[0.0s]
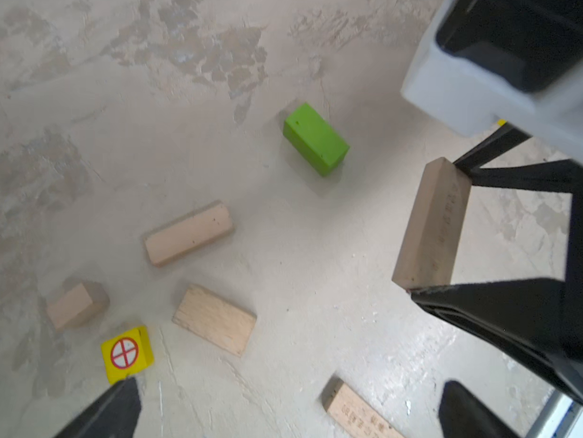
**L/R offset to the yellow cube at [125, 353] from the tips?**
left by 12.4 cm

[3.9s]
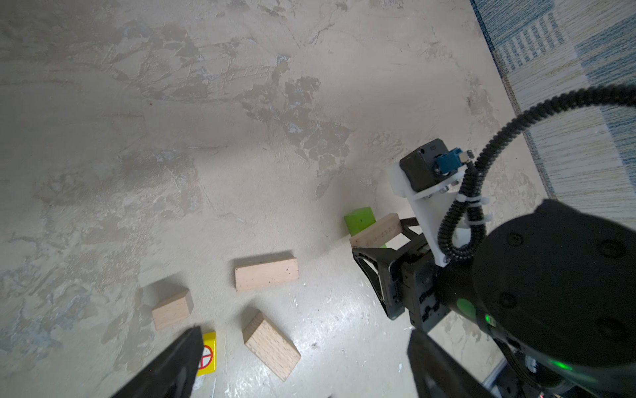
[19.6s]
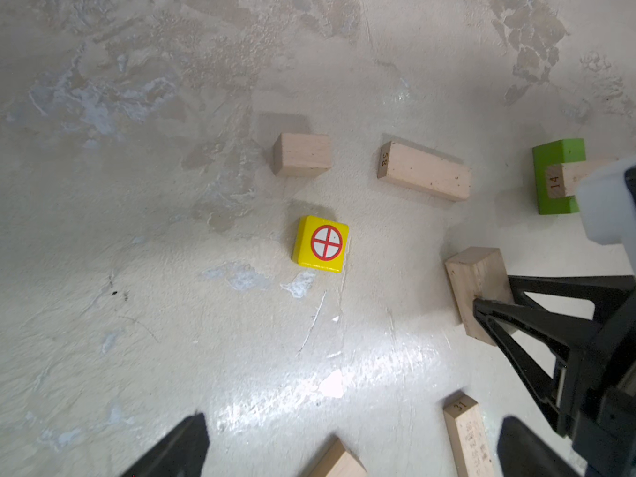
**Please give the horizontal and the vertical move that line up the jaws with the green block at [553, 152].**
right by 18.2 cm, up by 1.5 cm

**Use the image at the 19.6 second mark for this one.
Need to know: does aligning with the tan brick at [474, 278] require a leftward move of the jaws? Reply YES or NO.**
NO

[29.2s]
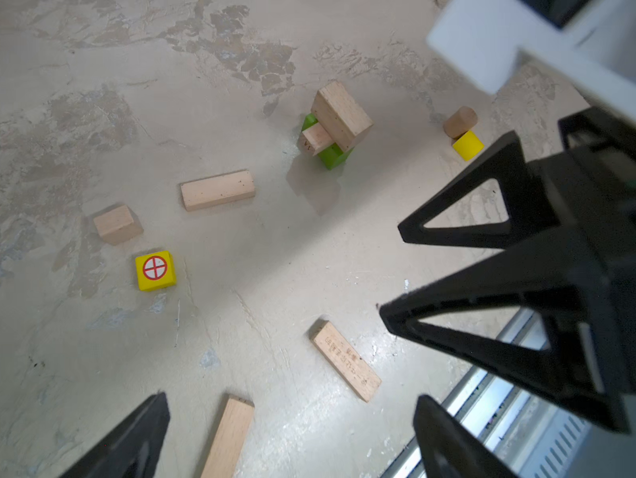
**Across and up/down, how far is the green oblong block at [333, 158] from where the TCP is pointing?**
right by 5.3 cm, up by 1.7 cm

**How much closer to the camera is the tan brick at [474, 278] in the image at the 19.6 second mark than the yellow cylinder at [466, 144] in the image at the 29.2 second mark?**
15.1 cm

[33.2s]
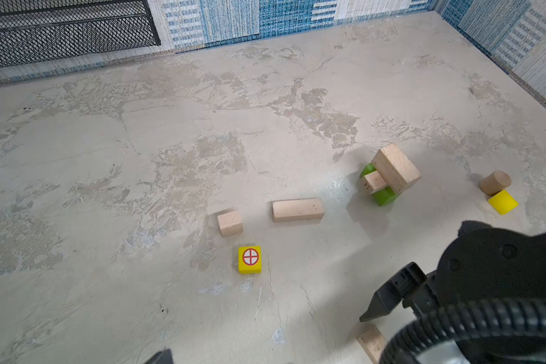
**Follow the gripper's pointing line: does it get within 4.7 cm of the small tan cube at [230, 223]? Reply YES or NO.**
NO

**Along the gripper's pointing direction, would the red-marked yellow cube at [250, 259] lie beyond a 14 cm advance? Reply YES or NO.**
YES

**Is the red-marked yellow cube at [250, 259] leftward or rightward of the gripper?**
left

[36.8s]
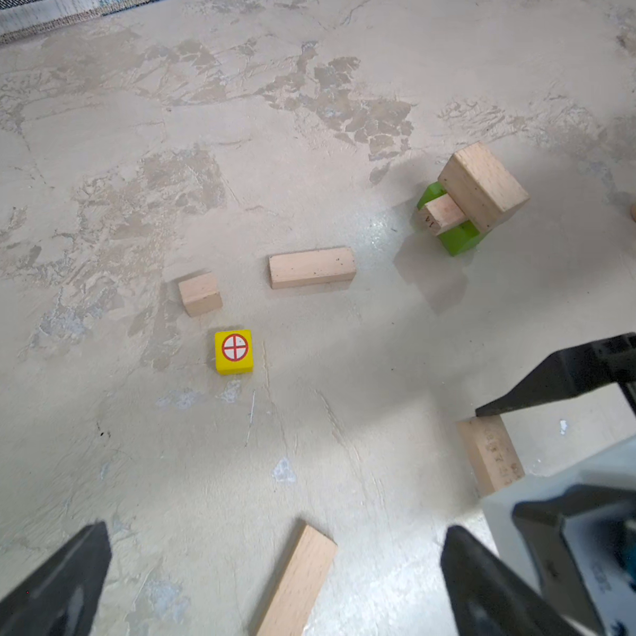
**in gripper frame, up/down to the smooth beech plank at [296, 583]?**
down by 17.0 cm

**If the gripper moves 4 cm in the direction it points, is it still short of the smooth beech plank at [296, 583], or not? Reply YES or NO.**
YES

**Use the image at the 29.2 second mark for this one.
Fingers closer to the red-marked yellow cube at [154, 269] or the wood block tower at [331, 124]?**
the red-marked yellow cube

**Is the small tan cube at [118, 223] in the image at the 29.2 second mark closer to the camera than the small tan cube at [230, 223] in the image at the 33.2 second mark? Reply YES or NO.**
YES

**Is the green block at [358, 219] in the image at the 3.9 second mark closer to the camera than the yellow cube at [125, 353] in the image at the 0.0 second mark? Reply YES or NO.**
NO

